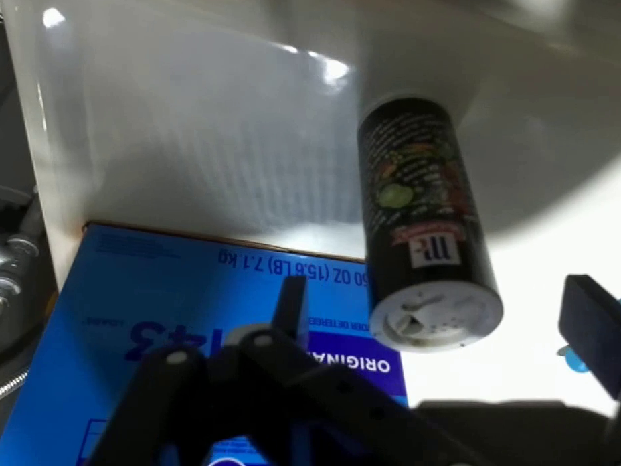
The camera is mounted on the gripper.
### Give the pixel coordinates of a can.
(425,197)

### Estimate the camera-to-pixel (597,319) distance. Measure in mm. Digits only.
133

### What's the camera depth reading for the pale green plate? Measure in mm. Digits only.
Not in the image.

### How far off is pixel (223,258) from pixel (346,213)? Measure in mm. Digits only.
65

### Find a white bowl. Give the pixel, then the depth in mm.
Not visible.

